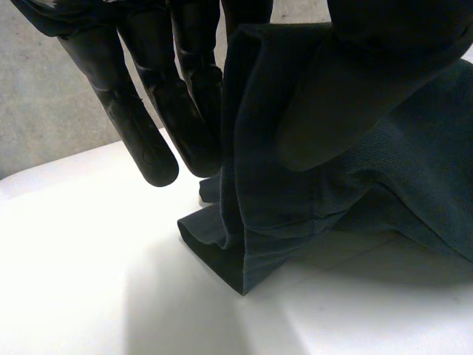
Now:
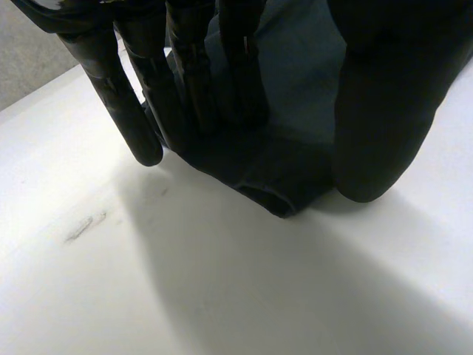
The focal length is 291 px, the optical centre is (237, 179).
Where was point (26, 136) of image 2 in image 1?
[88, 211]
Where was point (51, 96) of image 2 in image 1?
[122, 163]
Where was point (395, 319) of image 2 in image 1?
out of view
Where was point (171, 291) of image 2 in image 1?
out of view
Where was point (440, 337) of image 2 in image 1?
out of view
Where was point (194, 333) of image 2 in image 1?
out of view
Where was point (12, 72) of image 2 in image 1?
[100, 125]
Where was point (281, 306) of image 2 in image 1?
out of view
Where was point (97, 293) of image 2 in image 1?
out of view
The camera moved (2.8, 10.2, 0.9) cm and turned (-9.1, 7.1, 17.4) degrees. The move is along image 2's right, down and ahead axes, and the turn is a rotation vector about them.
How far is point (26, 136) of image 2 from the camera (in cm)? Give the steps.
Match in image 1: (88, 211)
Lens distortion: small
With the camera's turn undone = (88, 211) rotated by (9.1, -7.1, -17.4) degrees = (54, 217)
Shift in y = 217 − 136 = 81 px
Pixels from centre = 217 − 179 = 38 px
Depth = (focal length × move down − pixels from centre × move ahead) ÷ shift = (291 × 10.2 − 38 × 0.9) ÷ 81 = (2968.2 − 34.2) ÷ 81 = 2934 ÷ 81 = 36.2 cm
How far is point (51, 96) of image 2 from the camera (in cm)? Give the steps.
Match in image 1: (122, 163)
Lens distortion: small
With the camera's turn undone = (122, 163) rotated by (9.1, -7.1, -17.4) degrees = (70, 158)
Shift in y = 158 − 96 = 62 px
Pixels from centre = 158 − 179 = -21 px
Depth = (focal length × move down − pixels from centre × move ahead) ÷ shift = (291 × 10.2 − (-21) × 0.9) ÷ 62 = (2968.2 − (-18.9)) ÷ 62 = 2987.1 ÷ 62 = 48.2 cm
